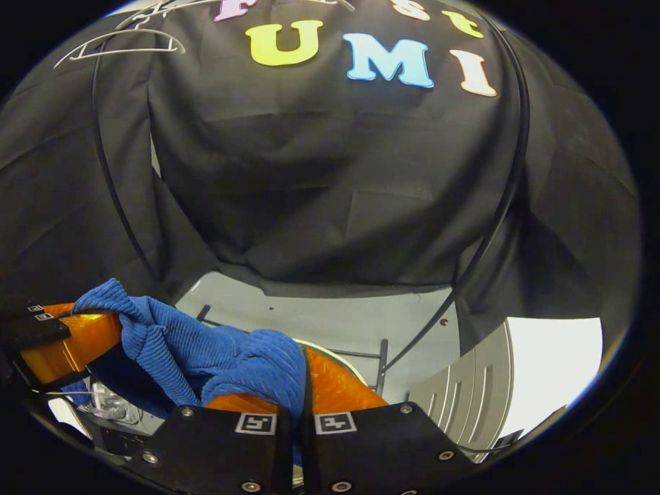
<question>How far is the point at (456, 326) from me, looking through this camera?
a) 41.1 inches b) 76.6 inches c) 11.9 inches d) 22.1 inches</question>
<answer>a</answer>
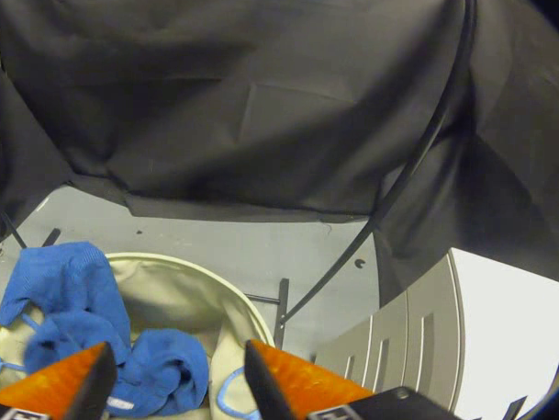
<question>How far is the point at (379, 321) from me, looking through this camera?
a) 22.5 inches b) 90.7 inches c) 57.0 inches d) 35.8 inches</question>
<answer>a</answer>
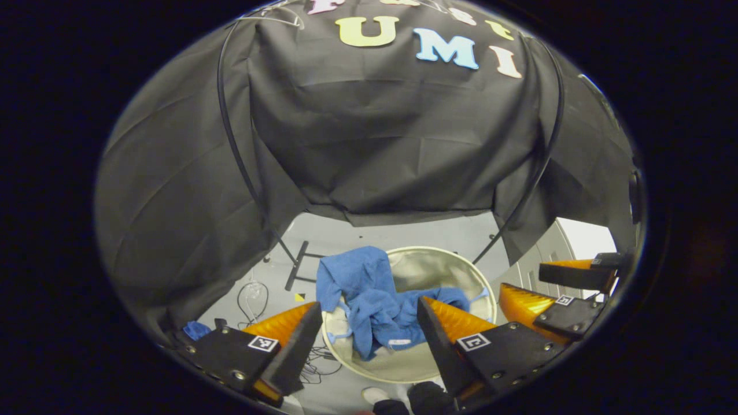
<question>How far is the point at (333, 129) from me, looking through this camera?
a) 195.5 inches b) 107.7 inches c) 32.7 inches d) 59.4 inches</question>
<answer>c</answer>
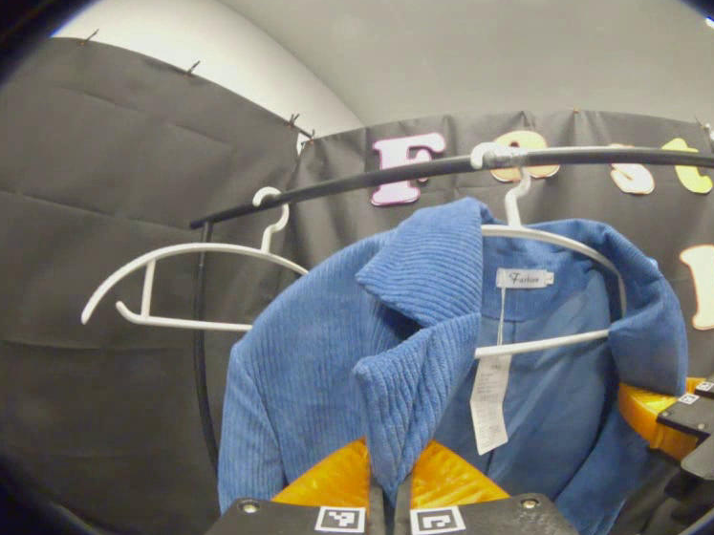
<question>How far is the point at (243, 170) from me, looking through this camera?
a) 27.7 inches b) 41.9 inches</question>
<answer>b</answer>
